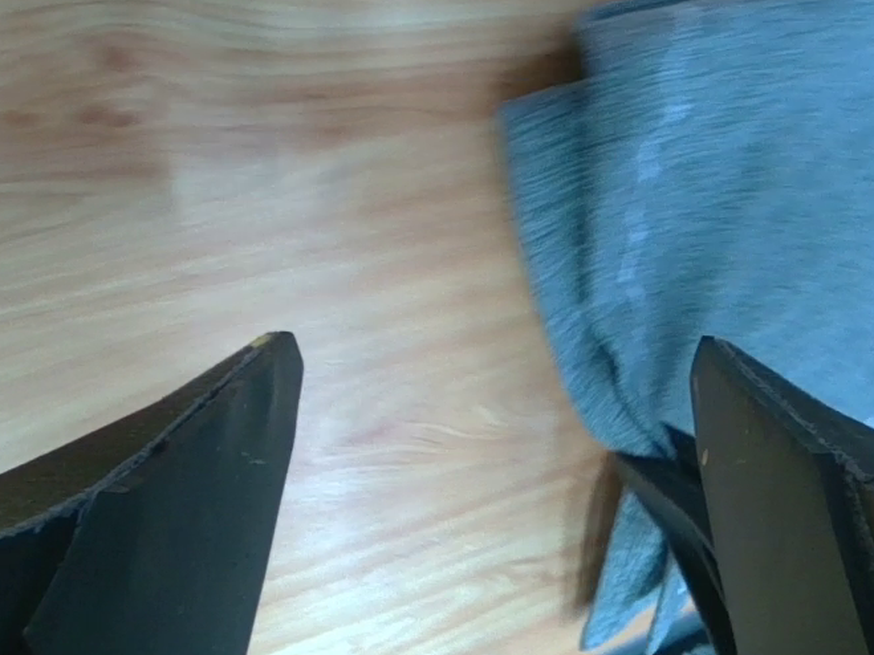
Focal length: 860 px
(1) Before grasping the cloth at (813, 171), should you move the gripper right?
Solution: Yes.
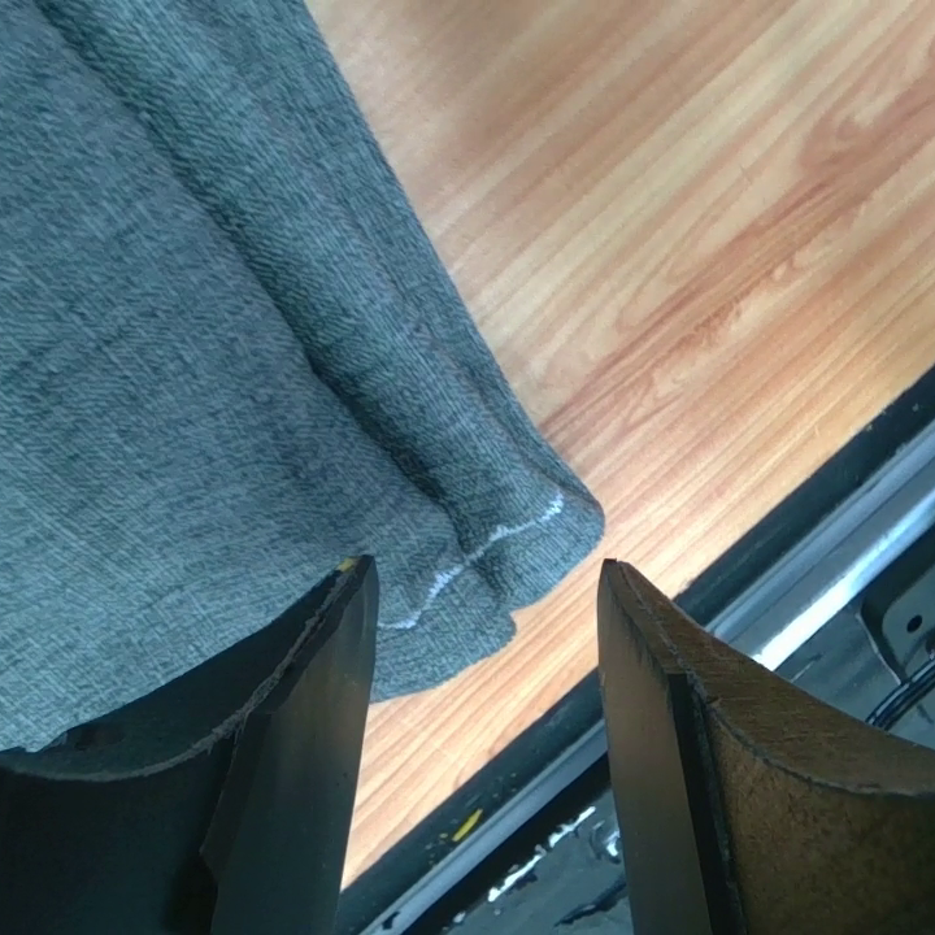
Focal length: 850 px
(2) Before grasping the cloth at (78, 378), should you move the gripper right?
Solution: No.
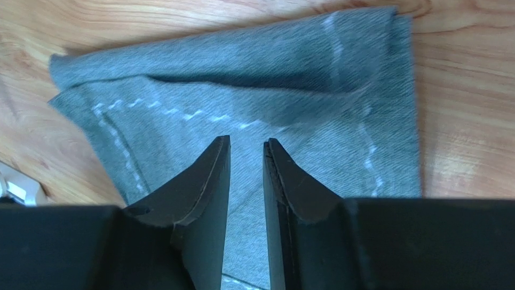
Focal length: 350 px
(3) Before grasping the cloth at (301, 81), should you move the gripper right?
Solution: Yes.
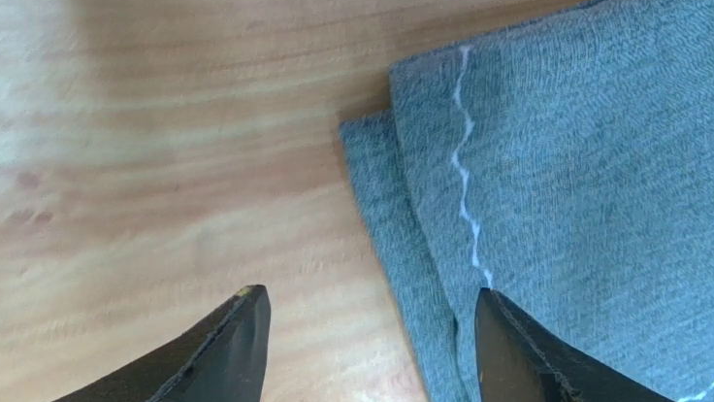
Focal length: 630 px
(4) Before grasping the cloth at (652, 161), should you move the gripper right?
Solution: Yes.
